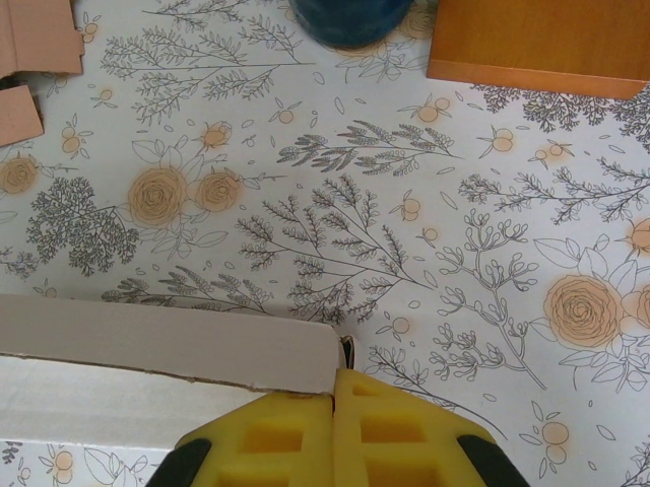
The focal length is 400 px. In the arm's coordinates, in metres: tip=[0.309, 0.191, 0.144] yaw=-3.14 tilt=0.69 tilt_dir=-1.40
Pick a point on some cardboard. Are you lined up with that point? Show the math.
Cardboard: at (39, 38)
Where the gripper would land if lowered vertically: (363, 362)
Error right in the image ≈ -0.216 m
Error up in the image ≈ 0.220 m
Image right, in the arm's axes = (cos(yaw), sin(yaw)) = (cos(-3.14), sin(-3.14)) = (-1.000, -0.002)
Image up, in the arm's axes = (-sin(yaw), cos(yaw)) = (0.002, -1.000)
Move = error right × image right + error up × image up = -0.216 × (-1.000, -0.002) + 0.220 × (0.002, -1.000) = (0.216, -0.220) m
New position = tip + move = (0.309, 0.191) + (0.216, -0.220) = (0.525, -0.029) m
Distance to move = √(0.216² + (-0.220)²) = 0.308 m
Lined up (within 0.02 m)? 0.308 ≥ 0.02, so no
